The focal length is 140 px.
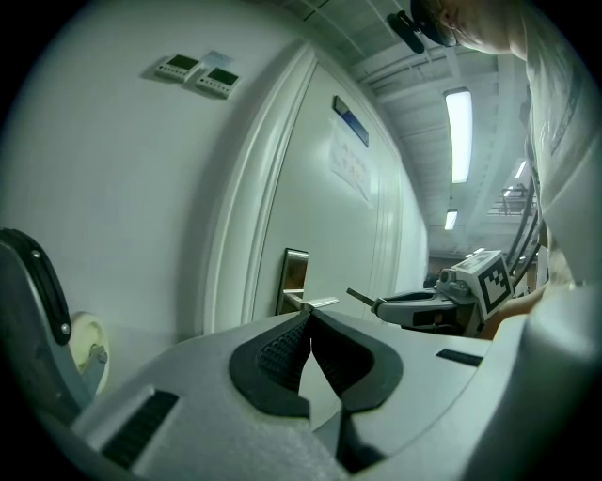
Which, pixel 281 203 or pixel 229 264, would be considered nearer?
pixel 229 264

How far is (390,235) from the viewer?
833mm

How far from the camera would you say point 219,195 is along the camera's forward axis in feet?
0.779

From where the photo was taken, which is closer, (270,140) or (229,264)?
(229,264)

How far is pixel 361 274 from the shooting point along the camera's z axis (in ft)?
1.953

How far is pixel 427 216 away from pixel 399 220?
282.2 cm

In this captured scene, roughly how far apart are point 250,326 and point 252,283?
8.83 inches

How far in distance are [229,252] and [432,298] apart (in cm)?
33.6

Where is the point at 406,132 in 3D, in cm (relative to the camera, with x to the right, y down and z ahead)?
(111.3, -115.9, 112.1)

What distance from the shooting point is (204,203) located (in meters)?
0.222

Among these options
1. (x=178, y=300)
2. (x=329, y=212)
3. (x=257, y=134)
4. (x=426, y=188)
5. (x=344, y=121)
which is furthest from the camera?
(x=426, y=188)

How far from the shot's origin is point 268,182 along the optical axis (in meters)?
0.302

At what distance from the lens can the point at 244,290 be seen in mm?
272

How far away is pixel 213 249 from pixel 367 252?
0.603 meters

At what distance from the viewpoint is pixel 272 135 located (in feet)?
0.936

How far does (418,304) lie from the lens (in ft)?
0.474

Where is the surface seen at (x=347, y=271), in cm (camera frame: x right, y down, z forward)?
(16.6, 12.0, 52.1)

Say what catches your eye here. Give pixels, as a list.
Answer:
- key (359,297)
